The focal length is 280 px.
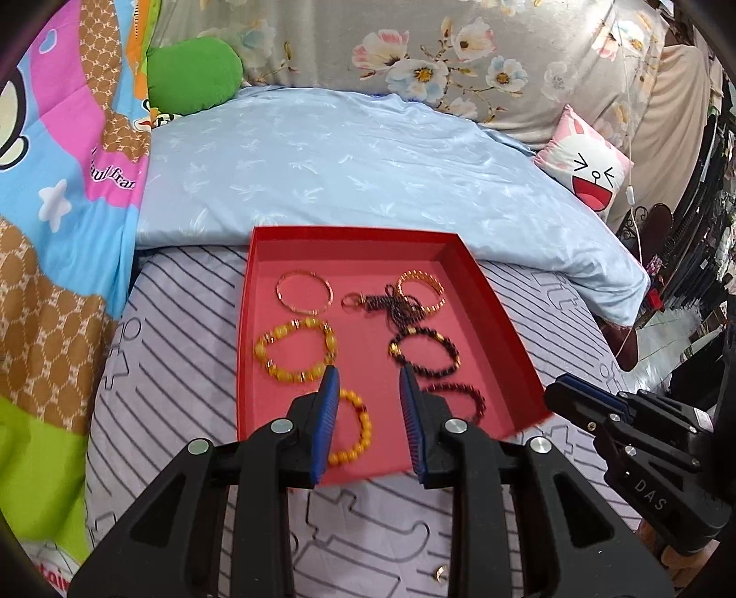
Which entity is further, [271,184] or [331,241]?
[271,184]

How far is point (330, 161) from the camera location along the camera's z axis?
423mm

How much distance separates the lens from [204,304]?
9.92 inches

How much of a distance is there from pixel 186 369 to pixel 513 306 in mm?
378

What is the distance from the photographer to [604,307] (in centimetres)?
45.9

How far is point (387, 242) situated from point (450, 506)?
0.910 ft

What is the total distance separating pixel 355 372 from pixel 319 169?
1.026ft

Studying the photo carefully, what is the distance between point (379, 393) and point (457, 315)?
0.439ft

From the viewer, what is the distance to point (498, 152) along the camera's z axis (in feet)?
2.532

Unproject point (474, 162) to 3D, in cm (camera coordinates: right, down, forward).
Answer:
(26.4, -34.0, 61.3)

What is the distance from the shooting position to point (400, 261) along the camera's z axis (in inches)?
13.60

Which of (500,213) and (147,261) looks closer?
(147,261)

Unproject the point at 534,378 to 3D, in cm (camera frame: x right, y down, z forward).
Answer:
(14.7, 7.0, 21.2)

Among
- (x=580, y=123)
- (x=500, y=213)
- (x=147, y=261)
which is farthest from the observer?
(x=580, y=123)

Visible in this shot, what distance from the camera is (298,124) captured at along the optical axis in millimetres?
529

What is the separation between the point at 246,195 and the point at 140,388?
0.829 ft

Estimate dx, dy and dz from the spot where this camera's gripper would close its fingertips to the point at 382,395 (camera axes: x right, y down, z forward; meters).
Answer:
(0.013, 0.047, 0.100)

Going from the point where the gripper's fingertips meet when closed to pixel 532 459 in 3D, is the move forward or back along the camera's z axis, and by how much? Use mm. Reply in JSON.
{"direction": "back", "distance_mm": 72}

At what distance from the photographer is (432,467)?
0.066 m

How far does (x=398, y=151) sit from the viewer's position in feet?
1.704

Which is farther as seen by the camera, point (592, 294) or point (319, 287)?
point (592, 294)

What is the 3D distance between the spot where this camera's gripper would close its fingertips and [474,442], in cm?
6.9

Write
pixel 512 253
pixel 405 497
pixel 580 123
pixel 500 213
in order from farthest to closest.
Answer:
pixel 580 123 → pixel 500 213 → pixel 512 253 → pixel 405 497

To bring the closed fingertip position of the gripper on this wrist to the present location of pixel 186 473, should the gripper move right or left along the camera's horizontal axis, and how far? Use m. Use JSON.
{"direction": "left", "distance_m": 0.047}

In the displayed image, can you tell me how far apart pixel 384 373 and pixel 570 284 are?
0.413 meters

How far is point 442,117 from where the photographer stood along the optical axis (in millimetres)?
794

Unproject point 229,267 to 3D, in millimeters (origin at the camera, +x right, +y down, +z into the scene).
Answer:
(-155, -36, 290)
